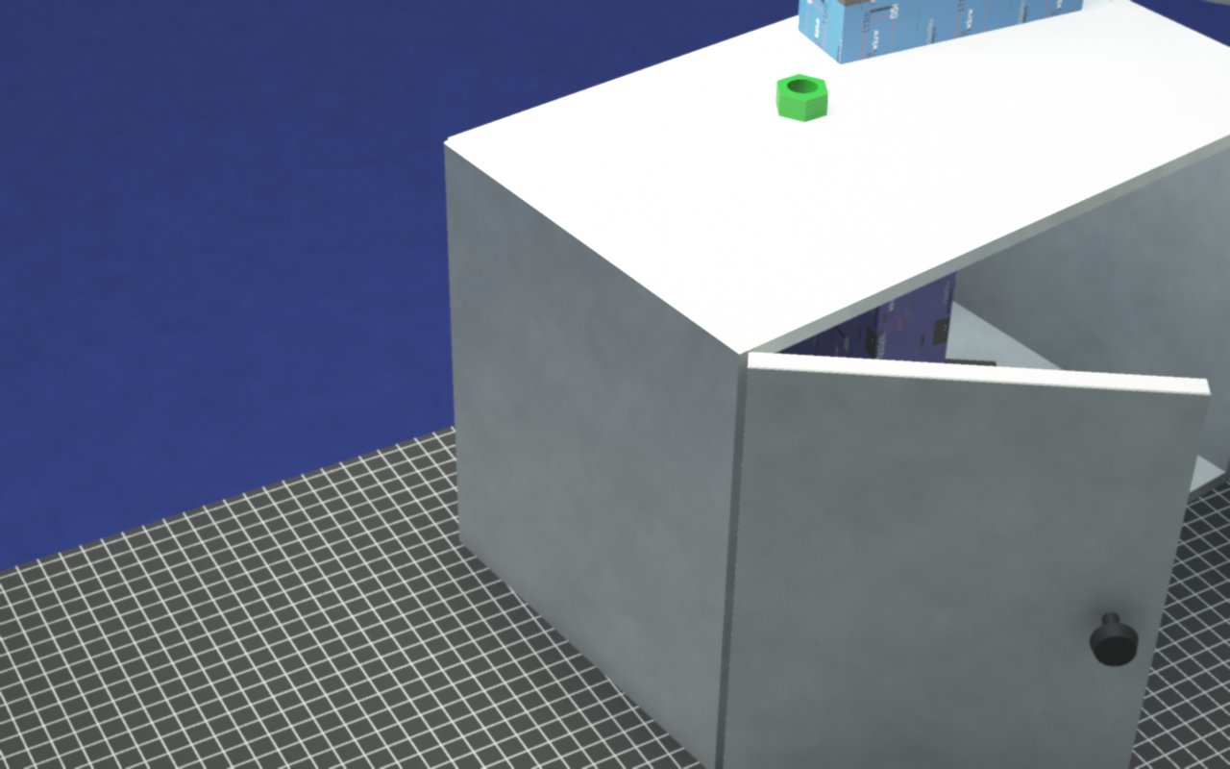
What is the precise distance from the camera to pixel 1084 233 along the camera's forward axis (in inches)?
64.22

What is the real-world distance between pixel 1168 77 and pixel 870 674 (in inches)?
18.36

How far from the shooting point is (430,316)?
340.2 centimetres

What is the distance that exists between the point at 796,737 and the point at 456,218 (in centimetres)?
39.3

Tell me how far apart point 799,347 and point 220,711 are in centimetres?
46.2

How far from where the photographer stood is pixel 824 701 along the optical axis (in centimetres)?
129.5

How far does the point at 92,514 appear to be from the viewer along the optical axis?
117.68 inches

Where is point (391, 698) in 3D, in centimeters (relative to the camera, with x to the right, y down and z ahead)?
(-14.8, 20.8, 140.9)

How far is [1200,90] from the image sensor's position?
141.9 centimetres

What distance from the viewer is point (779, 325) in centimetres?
118.7

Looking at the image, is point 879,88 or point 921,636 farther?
point 879,88

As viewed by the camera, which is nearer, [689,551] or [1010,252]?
[689,551]

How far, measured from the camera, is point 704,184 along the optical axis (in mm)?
1311

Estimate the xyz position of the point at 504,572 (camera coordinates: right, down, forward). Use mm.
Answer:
(-78, 132, 1499)

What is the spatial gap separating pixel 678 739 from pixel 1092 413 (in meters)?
0.378

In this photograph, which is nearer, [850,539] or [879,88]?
[850,539]

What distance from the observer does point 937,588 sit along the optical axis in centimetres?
123.6
